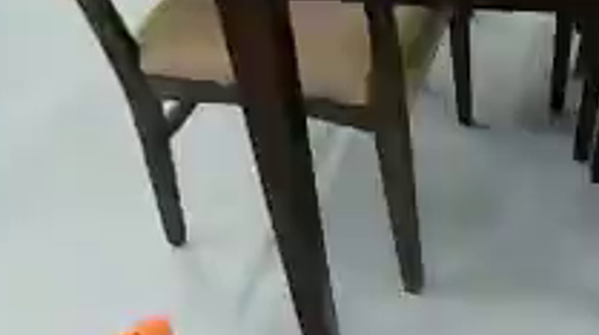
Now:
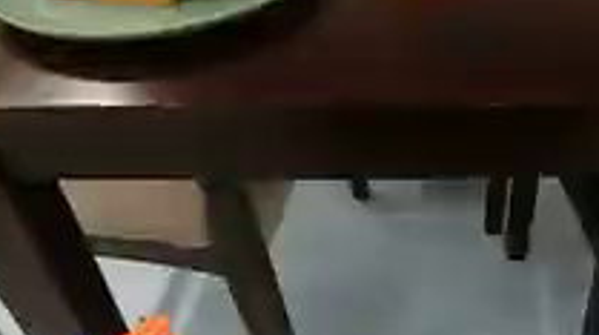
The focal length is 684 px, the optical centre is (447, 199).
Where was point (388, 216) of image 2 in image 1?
[490, 143]
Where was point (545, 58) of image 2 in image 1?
out of view
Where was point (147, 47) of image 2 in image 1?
out of view
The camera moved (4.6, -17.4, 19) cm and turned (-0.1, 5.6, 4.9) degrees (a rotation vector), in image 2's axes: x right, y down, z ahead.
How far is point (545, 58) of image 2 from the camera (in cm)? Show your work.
In image 1: out of view, so can't triangulate
Depth ≈ 45.8 cm
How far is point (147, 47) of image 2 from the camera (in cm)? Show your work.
In image 1: out of view, so can't triangulate
Depth ≈ 46.9 cm
